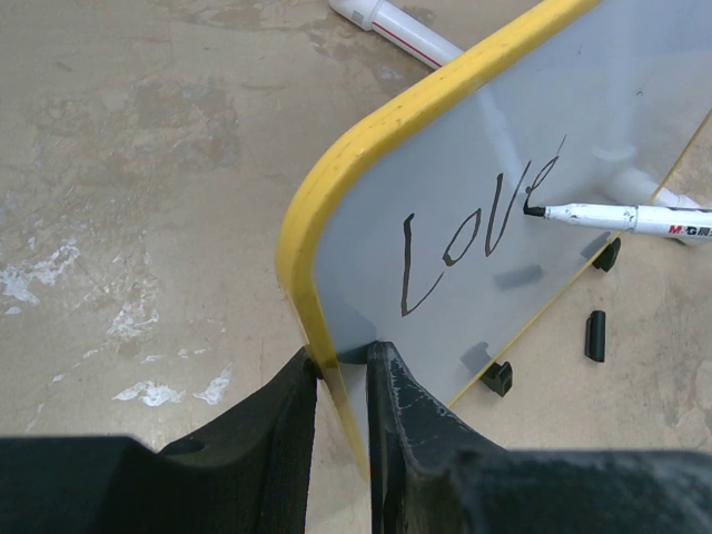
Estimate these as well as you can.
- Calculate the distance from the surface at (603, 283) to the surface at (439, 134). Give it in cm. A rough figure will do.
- 37 cm
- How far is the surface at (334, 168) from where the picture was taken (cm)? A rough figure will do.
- 8 cm.
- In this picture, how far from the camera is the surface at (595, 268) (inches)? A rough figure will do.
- Looks like 16 in.
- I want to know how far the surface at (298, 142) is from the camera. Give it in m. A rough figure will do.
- The depth is 0.38 m.
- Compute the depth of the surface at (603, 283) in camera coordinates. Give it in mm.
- It's 403 mm away.
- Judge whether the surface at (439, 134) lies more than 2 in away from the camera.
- yes
